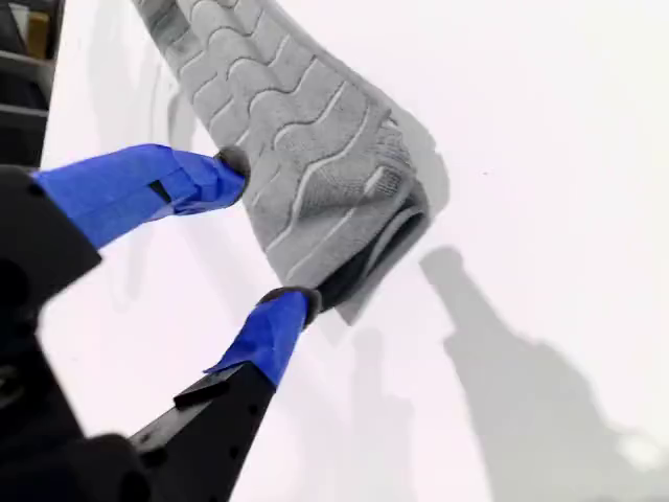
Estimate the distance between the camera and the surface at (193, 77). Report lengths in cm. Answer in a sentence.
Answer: From the lens, the surface at (193, 77) is about 28.6 centimeters away.
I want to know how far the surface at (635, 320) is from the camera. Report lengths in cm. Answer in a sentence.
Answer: The camera sees the surface at (635, 320) at a depth of 14.9 centimeters.
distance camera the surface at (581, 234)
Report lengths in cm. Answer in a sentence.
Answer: The surface at (581, 234) is at a depth of 15.9 centimeters.
